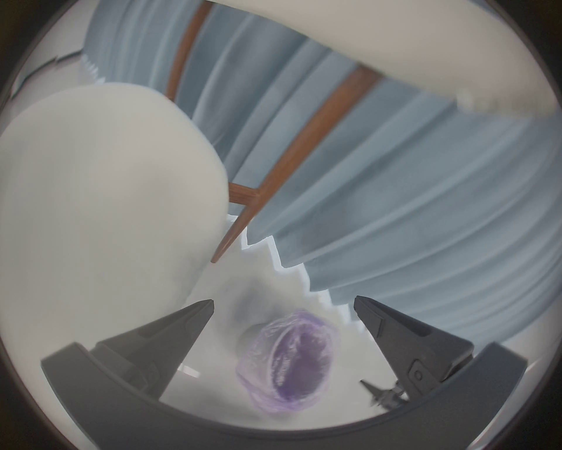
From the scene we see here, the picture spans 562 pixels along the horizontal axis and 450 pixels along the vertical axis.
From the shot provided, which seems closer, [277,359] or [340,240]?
[277,359]

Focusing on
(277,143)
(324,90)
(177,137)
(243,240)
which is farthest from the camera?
(243,240)

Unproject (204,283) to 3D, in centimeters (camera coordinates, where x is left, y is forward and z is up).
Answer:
(26.3, 47.5, -20.1)

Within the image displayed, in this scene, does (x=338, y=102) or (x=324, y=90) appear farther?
(x=324, y=90)

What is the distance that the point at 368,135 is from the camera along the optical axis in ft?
0.833

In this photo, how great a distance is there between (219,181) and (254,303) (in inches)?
20.37

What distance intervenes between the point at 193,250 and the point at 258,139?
0.353 metres

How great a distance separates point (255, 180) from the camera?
48.8cm

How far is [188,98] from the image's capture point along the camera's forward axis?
1.067 feet

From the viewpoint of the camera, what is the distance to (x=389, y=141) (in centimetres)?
28.4

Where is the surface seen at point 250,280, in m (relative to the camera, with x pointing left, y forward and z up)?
(0.121, 0.582, -0.220)

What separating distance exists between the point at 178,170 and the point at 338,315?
96.1cm

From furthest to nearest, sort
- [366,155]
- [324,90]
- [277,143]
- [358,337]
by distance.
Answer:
1. [358,337]
2. [277,143]
3. [366,155]
4. [324,90]

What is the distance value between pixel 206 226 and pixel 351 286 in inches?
28.17

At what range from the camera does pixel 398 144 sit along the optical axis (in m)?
0.307

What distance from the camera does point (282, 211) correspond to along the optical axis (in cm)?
44.7

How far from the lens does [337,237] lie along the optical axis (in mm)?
469

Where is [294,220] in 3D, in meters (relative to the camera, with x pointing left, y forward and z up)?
(-0.056, 0.609, 0.018)

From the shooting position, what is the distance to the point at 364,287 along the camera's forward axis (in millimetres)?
600

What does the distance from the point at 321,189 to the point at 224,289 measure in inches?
18.38

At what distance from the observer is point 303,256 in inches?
22.74

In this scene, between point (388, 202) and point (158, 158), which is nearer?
point (158, 158)

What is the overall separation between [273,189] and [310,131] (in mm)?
100
